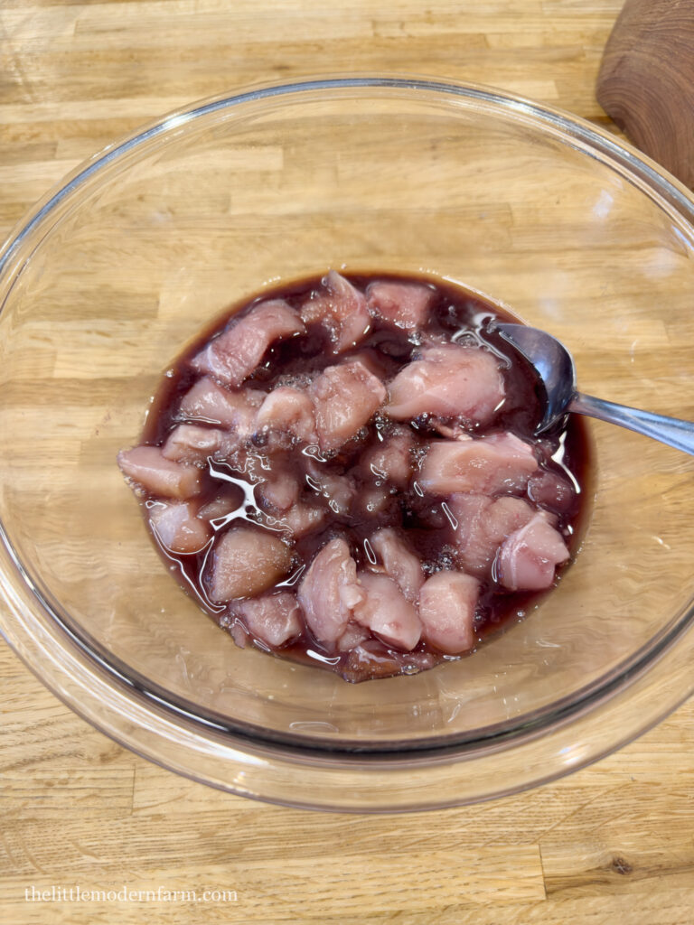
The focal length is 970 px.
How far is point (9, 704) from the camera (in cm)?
29.7
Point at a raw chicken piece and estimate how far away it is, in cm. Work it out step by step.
Pixel: (448, 385)
Endpoints: (389, 391), (502, 379)
Size in pixels = √((502 − 389)² + (391 − 379)²) = 114 px
True size ≈ 3.8 cm
Distance = focal length × true size / size in pixels = 970 × 3.8 / 114 = 32.3 cm
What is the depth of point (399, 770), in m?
0.25
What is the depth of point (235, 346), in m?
0.34
